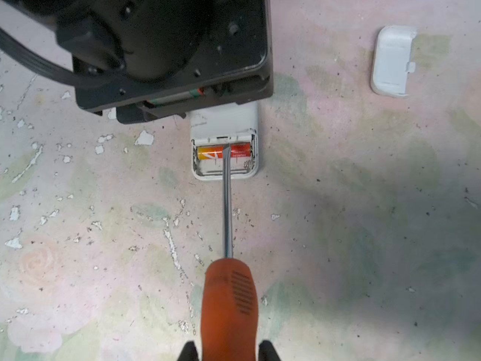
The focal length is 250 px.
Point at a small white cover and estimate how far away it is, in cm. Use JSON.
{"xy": [392, 61], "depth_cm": 21.1}
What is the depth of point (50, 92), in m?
0.233
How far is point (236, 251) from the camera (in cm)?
20.4
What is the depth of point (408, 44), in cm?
21.1
